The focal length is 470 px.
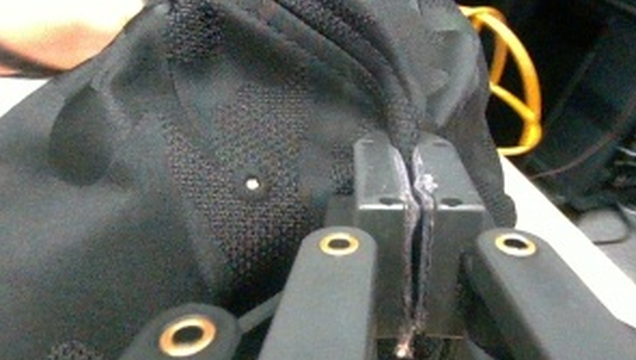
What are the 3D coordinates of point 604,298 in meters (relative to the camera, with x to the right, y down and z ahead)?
(0.328, 0.136, 0.520)

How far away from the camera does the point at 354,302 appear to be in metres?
0.063

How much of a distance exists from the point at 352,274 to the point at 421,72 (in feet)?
0.263

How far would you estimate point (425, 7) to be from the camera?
0.510 feet

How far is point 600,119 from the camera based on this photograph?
4.775 ft

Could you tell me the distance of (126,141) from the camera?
0.120 meters

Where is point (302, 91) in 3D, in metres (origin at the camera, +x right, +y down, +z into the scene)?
(-0.004, -0.023, 0.122)

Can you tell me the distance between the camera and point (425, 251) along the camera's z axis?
0.085 m

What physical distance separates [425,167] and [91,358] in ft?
0.286

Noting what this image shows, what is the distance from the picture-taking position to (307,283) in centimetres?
6.8

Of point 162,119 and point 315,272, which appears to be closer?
point 315,272

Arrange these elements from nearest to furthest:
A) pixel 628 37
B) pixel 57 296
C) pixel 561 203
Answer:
pixel 57 296 → pixel 628 37 → pixel 561 203

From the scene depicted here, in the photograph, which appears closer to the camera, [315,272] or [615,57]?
[315,272]

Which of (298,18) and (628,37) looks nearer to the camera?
(298,18)

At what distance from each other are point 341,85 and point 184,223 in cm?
5.2

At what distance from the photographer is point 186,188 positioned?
114mm

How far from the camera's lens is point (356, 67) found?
11.9cm

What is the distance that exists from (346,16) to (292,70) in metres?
0.019

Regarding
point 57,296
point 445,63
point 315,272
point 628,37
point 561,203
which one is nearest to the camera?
point 315,272

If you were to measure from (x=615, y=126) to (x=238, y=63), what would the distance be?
1.626 metres

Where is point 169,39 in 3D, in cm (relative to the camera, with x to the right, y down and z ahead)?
(-3.8, -3.6, 12.0)

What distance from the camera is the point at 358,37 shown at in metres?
0.118

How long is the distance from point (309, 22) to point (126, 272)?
0.243 feet
